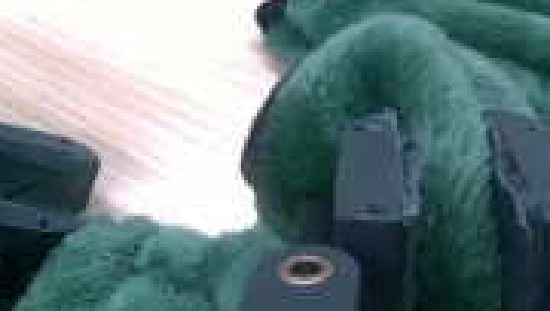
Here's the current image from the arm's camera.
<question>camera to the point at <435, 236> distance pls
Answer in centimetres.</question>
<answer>8.7 cm.</answer>
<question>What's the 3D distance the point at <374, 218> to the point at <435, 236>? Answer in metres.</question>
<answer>0.017 m.</answer>
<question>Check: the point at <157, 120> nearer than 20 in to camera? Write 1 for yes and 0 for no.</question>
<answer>1</answer>
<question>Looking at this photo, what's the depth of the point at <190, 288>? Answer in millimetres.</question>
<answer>164 mm.</answer>
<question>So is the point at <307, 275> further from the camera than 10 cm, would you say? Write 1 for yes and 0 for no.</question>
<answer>0</answer>
